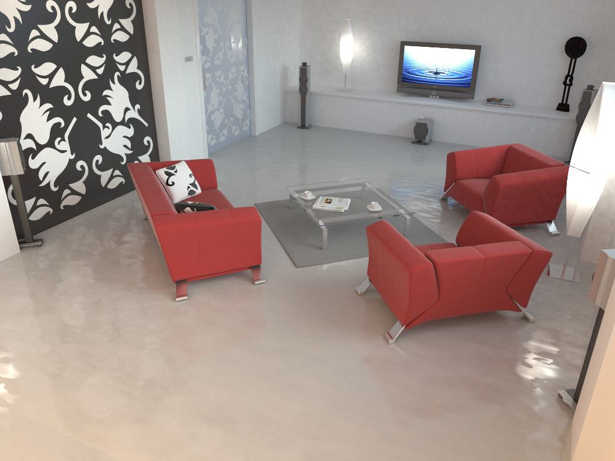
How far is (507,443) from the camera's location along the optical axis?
3.21 m

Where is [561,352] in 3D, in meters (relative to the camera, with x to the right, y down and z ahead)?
(1.92, 0.92, 4.01)

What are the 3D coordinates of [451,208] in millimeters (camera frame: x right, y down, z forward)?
(1762, -268, 6523)

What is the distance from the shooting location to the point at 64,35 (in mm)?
5584

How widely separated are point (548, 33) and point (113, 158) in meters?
6.86

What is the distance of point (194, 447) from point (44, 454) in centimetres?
87

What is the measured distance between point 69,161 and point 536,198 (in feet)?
16.9

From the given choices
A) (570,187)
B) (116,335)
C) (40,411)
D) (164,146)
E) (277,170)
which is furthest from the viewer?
(277,170)

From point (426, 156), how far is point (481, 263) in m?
4.82

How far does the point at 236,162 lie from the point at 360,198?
2749 millimetres

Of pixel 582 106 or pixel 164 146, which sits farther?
pixel 582 106

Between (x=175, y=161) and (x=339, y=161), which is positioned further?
(x=339, y=161)

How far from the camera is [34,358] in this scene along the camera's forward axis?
3.89m

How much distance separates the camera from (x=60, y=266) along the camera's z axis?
16.8ft

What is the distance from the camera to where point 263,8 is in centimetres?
892

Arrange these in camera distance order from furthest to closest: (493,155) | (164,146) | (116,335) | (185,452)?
(164,146)
(493,155)
(116,335)
(185,452)

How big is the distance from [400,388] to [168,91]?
4988 mm

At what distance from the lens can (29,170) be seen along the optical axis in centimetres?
552

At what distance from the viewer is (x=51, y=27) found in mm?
5433

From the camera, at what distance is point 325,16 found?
9.91 meters

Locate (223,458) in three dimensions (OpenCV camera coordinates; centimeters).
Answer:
(-49, 132, 309)

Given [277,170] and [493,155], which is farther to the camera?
[277,170]

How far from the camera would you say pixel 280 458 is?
310 cm
